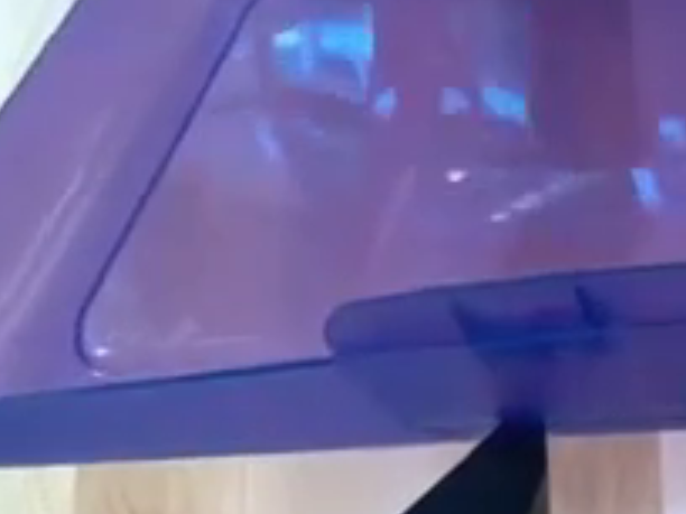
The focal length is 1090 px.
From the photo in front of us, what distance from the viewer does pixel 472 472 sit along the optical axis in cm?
8.9

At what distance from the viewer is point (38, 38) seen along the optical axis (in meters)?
0.30

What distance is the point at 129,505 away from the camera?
0.797 ft

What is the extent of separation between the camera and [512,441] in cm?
9.5
